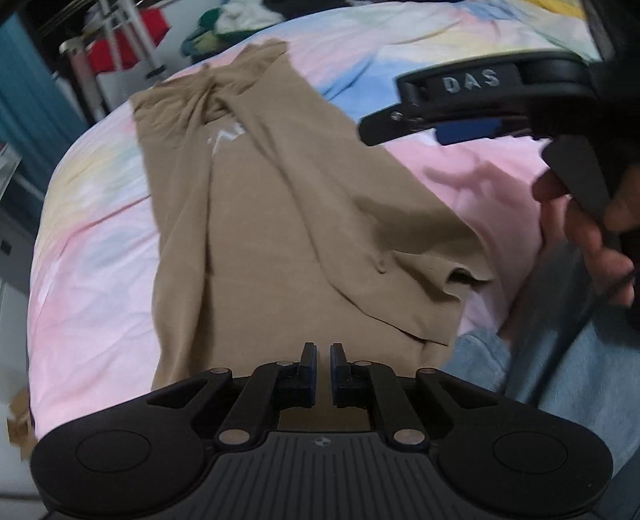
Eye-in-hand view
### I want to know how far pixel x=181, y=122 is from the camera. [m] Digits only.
0.371

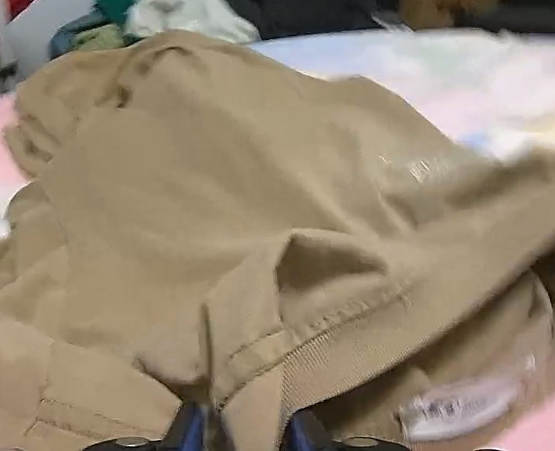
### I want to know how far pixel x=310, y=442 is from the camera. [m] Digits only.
0.108

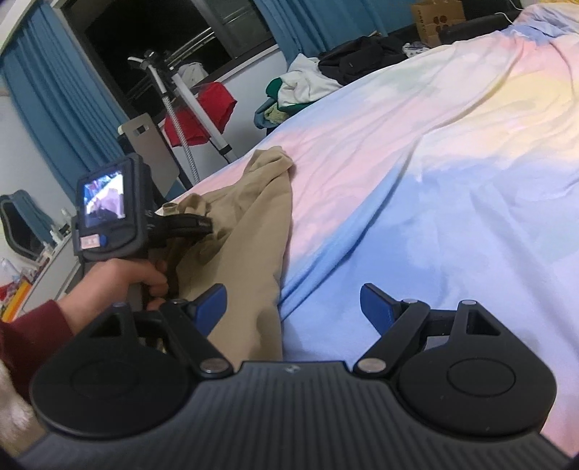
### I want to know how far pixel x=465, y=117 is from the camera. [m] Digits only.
0.291

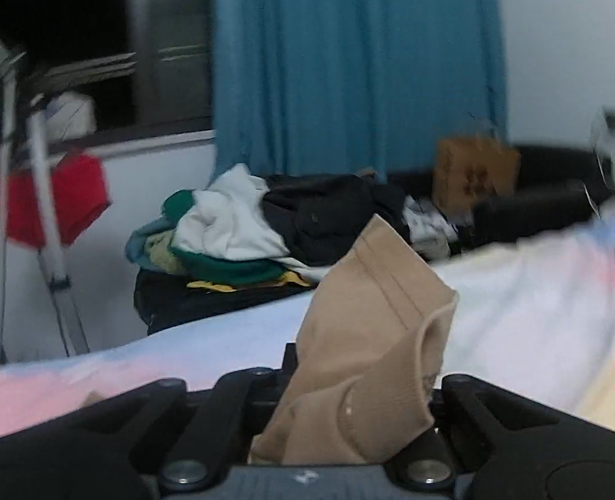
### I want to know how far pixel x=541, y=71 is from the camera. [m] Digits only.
1.431

